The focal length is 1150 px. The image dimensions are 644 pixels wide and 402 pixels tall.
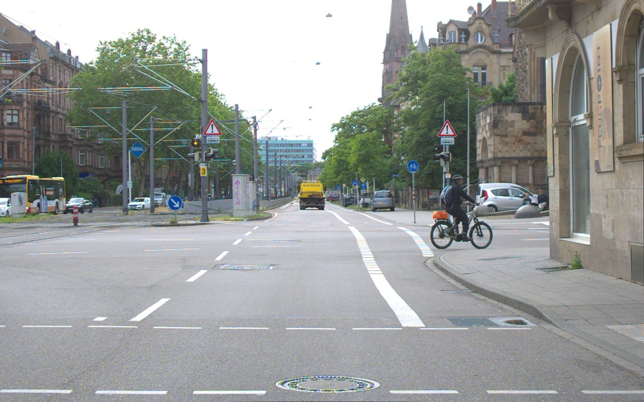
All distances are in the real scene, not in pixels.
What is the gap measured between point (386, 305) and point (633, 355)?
5.06 meters

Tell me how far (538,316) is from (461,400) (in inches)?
238

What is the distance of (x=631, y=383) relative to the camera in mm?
8767

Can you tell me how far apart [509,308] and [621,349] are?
4.23 meters

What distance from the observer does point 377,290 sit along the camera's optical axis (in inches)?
701

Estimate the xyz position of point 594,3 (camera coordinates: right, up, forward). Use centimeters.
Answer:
(429, 301, 1798)

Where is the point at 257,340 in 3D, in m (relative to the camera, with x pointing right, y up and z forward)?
(-0.61, -1.41, 11.35)

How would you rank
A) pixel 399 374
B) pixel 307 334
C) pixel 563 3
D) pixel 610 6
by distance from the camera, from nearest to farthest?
1. pixel 399 374
2. pixel 307 334
3. pixel 610 6
4. pixel 563 3

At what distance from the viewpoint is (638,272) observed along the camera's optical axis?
16.5 meters

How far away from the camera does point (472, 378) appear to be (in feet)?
29.5

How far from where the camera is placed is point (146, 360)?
980 centimetres

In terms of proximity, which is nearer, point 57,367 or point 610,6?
point 57,367

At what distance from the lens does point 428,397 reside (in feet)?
26.8

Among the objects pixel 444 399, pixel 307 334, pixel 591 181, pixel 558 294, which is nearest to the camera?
pixel 444 399

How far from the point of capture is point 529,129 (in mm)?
71815

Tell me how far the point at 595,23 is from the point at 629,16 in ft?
6.80

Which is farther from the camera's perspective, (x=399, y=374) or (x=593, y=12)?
(x=593, y=12)

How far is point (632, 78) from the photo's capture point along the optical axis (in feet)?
54.5

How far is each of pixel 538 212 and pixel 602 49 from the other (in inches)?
1468

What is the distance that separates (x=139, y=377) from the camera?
8.98m

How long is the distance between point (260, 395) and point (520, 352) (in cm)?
331

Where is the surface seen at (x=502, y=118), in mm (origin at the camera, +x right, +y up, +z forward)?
(11409, 4859, 71937)

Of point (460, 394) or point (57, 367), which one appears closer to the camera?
point (460, 394)
